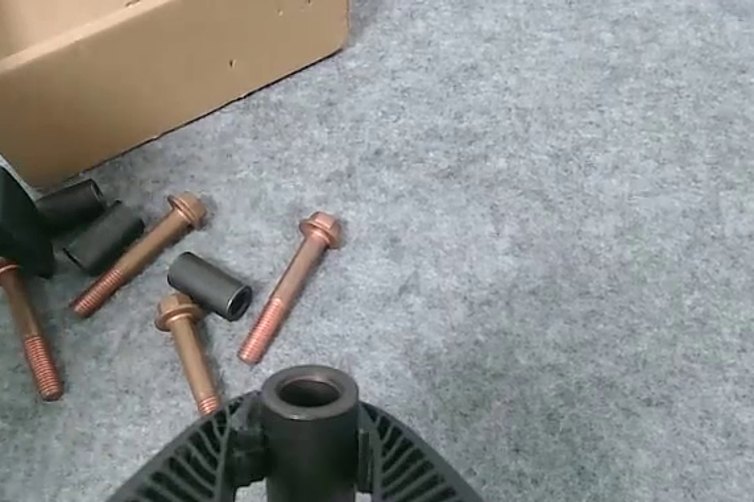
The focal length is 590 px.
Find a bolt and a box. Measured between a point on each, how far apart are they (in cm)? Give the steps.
Bolt: pixel (187, 214), depth ≈ 27.6 cm
Box: pixel (73, 82), depth ≈ 26.6 cm
Offset in the image plane ≈ 7.4 cm
Depth offset = 27.6 - 26.6 = 1.0 cm
Total distance = √(offset in the image plane² + depth offset²) = √(7.4² + 1.0²) = 7.5 cm
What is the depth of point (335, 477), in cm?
11.9
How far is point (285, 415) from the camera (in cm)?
11.2
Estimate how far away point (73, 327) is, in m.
0.27
